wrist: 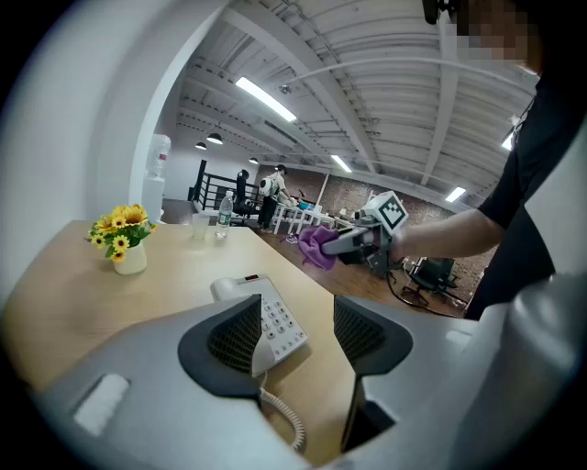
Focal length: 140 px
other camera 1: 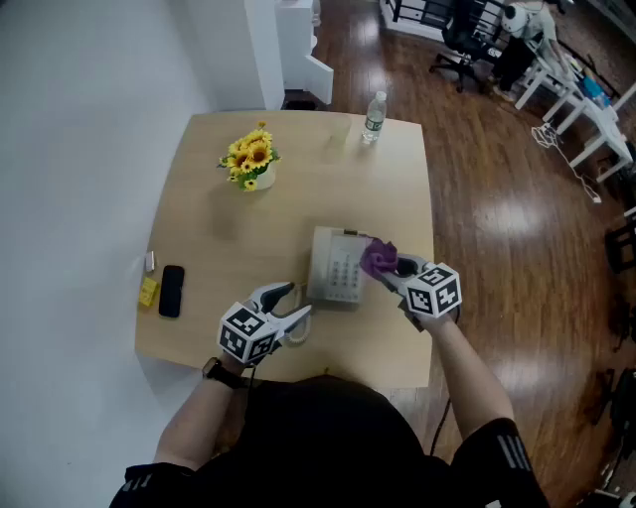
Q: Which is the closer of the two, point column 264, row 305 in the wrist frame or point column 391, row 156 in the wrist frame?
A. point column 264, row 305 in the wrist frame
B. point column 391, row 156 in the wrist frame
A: A
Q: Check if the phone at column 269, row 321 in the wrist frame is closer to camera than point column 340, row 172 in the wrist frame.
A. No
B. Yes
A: B
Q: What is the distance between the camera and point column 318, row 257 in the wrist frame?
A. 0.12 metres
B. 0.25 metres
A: B
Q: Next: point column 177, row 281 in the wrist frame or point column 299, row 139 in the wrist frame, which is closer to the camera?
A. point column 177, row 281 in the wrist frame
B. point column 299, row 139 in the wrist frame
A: A
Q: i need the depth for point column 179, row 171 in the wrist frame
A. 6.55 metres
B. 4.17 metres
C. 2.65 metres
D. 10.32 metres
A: B
